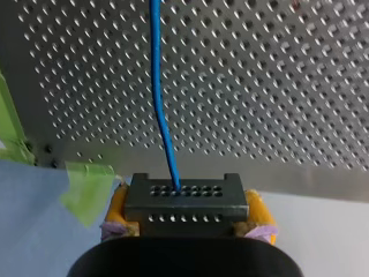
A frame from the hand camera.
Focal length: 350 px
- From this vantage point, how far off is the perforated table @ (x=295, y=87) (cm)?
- 37.4 centimetres.
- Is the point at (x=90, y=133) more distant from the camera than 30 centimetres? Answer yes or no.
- Yes.
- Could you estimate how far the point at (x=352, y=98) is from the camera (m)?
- 0.373 metres.
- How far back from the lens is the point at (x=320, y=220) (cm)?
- 67.1 centimetres.
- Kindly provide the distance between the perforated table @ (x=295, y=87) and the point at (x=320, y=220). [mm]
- 395 millimetres.
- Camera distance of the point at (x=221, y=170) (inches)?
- 18.4 inches.
